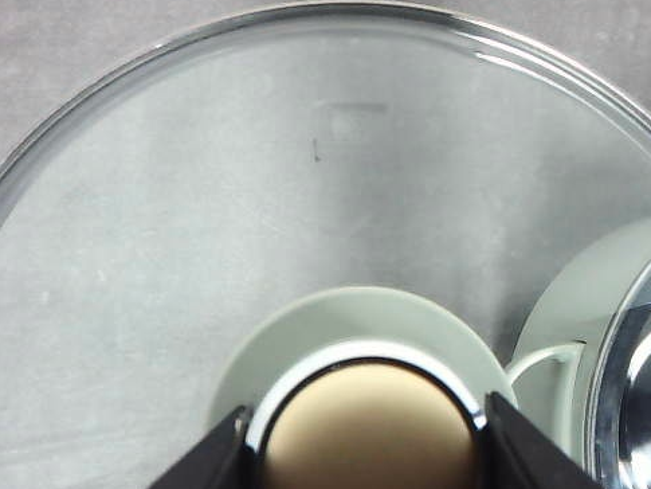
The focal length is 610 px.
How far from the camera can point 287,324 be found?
0.139m

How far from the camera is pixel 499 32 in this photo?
0.164 meters

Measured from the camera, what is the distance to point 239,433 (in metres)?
0.108

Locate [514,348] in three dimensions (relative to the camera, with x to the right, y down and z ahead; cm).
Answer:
(12.1, 6.6, 37.9)

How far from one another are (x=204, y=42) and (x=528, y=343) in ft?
0.763

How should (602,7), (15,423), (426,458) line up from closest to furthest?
(426,458) → (15,423) → (602,7)

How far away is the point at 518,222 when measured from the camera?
1.289 feet

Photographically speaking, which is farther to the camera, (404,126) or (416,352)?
(404,126)

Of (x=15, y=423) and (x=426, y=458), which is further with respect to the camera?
(x=15, y=423)

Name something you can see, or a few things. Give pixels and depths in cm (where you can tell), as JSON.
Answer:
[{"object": "glass lid", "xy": [269, 190]}, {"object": "grey table", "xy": [40, 28], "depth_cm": 43.2}]

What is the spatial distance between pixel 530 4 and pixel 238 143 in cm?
22.1

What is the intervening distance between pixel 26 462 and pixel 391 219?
0.269 meters

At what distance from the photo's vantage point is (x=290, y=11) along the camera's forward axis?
0.168 metres

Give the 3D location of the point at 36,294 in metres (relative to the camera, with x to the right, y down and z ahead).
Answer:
(-0.180, 0.032, 0.401)

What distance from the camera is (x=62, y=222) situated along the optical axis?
1.341ft

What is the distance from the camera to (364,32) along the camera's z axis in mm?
175

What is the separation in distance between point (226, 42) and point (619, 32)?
13.56 inches

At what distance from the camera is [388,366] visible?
0.112 m
